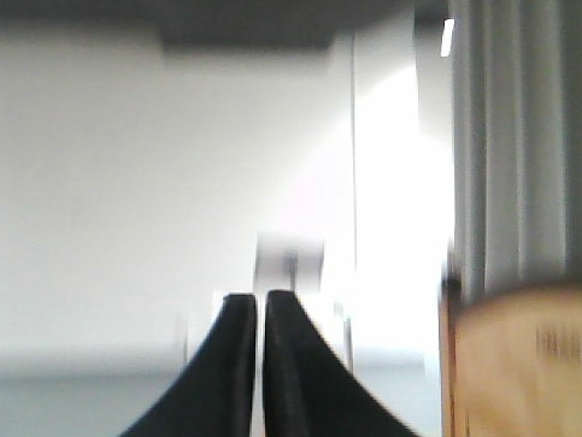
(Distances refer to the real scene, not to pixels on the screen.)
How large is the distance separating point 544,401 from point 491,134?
0.579 meters

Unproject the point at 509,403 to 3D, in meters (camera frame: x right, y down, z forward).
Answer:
(0.472, 0.403, 1.351)

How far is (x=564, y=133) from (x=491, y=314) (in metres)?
0.446

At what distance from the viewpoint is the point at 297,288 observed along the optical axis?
240.0cm

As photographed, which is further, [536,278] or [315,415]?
[536,278]

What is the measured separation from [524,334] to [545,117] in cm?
43.9

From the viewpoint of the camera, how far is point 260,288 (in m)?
2.392

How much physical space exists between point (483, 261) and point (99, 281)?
209.3 centimetres

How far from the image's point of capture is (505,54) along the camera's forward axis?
1.351 metres

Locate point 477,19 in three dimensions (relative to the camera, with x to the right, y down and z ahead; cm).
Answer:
(45.3, -48.4, 145.5)

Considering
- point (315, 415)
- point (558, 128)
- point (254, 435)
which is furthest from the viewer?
point (558, 128)

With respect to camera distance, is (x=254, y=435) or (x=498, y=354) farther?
(x=498, y=354)

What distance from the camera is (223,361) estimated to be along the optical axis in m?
0.088

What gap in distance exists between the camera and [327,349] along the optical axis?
94mm

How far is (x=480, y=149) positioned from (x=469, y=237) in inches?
8.35

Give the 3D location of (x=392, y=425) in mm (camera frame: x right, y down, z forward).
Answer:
(12, 25, 73)

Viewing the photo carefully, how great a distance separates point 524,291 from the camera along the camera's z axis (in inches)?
48.57

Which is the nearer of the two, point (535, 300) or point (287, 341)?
point (287, 341)

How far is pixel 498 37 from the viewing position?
1.379 metres

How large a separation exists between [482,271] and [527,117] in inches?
14.44

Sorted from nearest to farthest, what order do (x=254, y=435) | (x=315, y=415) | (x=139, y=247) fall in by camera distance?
1. (x=315, y=415)
2. (x=254, y=435)
3. (x=139, y=247)

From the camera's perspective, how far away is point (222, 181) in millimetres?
2993

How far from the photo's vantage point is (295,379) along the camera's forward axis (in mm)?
85
